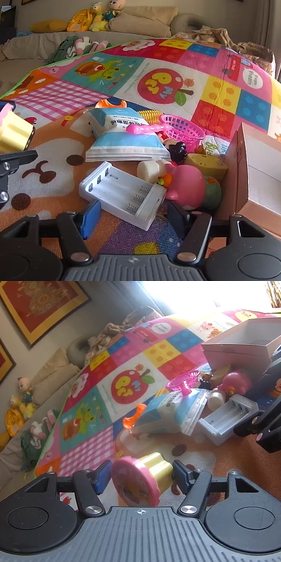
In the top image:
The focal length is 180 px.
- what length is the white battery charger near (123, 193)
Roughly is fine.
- 8 cm.
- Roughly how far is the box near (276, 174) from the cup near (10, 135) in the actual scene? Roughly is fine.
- 40 cm.
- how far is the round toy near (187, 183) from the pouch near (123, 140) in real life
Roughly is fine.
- 9 cm.
